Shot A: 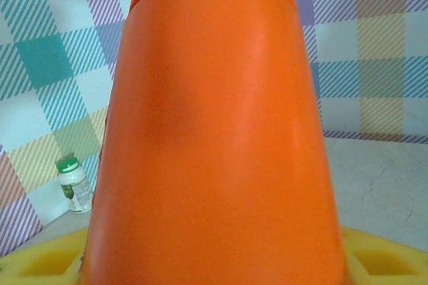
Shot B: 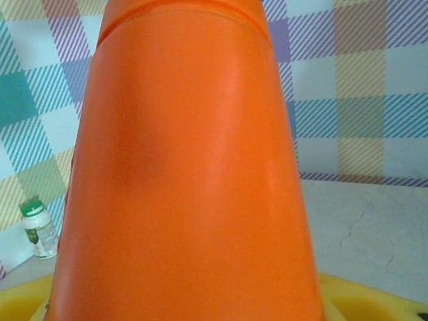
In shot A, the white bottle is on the left.
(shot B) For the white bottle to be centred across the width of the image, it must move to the right.
